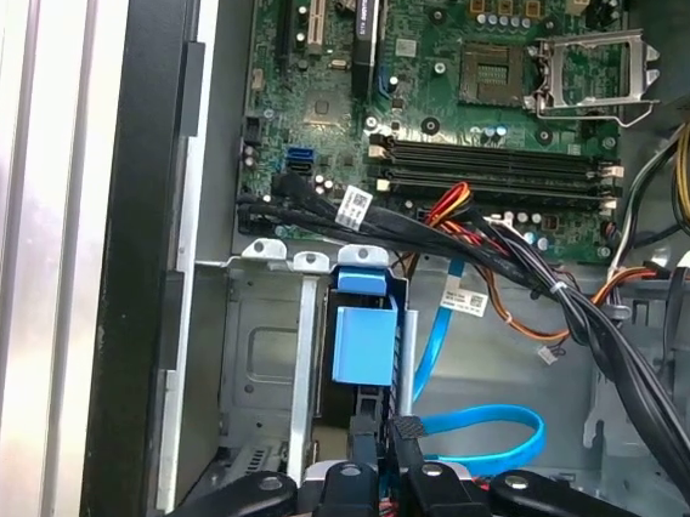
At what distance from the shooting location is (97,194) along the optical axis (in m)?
0.333

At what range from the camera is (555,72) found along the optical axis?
312 mm

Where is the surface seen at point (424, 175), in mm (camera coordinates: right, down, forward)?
(50, -53, 304)

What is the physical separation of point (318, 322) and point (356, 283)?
2.3 centimetres

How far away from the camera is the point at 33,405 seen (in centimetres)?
32.7

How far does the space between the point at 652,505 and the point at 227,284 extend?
0.284m

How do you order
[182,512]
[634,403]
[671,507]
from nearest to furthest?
[182,512]
[634,403]
[671,507]

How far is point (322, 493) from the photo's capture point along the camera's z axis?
0.105 metres

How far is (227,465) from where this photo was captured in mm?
297

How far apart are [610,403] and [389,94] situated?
230mm

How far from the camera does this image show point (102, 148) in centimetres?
33.4

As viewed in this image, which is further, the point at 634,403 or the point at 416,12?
the point at 416,12

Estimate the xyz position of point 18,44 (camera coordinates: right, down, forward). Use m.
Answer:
(-0.228, -0.150, 0.335)

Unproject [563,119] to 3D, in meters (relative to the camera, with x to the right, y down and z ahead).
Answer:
(0.145, -0.093, 0.316)

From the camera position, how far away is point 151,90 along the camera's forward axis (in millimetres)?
154

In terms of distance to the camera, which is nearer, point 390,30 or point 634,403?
point 634,403

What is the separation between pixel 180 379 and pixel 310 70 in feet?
0.753

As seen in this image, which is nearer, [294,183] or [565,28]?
[294,183]

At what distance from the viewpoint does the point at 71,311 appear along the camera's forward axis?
0.330m

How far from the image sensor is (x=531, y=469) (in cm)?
32.5

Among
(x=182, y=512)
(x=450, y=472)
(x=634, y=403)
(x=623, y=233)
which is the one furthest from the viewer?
(x=623, y=233)

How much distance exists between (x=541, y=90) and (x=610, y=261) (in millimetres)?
121

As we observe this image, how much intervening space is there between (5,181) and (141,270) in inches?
10.00
